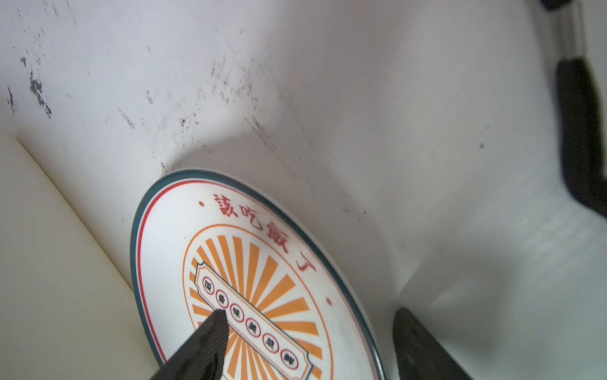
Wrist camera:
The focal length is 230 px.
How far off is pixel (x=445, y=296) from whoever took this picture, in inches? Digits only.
3.3
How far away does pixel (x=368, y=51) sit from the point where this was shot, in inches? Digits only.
3.2
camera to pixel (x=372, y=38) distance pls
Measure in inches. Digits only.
3.1
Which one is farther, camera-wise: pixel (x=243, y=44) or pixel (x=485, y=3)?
pixel (x=243, y=44)
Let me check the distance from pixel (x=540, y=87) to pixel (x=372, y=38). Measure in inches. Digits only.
2.0
